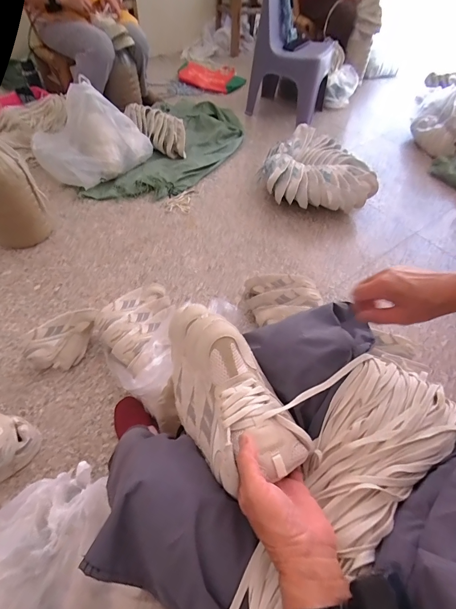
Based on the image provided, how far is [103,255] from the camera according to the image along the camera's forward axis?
115.8 cm

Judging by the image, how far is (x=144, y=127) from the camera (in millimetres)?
1564

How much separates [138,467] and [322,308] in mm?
324

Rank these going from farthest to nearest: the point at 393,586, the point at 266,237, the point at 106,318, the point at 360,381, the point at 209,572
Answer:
the point at 266,237 > the point at 106,318 > the point at 360,381 > the point at 209,572 > the point at 393,586

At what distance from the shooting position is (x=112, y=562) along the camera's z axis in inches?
12.67

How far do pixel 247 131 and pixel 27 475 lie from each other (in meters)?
1.928

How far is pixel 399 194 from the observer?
1457 mm

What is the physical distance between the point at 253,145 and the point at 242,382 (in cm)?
162.9

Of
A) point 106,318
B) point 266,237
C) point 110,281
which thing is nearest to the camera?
point 106,318

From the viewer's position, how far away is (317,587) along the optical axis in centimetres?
24.5

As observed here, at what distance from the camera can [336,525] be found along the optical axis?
30.5 cm

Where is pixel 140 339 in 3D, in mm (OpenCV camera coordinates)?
(-229, 90, 826)

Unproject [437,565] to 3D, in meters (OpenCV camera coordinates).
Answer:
(0.146, 0.183, 0.222)

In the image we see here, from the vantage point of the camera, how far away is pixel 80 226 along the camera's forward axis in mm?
1206

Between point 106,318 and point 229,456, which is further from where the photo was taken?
point 106,318

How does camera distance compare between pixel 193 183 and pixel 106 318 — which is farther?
pixel 193 183

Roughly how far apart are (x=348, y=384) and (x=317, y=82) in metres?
1.975

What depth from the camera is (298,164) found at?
130.0 cm

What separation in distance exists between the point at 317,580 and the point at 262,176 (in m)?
1.396

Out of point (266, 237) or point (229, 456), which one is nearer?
point (229, 456)

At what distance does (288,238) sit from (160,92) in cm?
151.5

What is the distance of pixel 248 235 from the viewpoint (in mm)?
1276

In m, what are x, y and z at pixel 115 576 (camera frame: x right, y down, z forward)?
(-0.116, 0.280, 0.326)
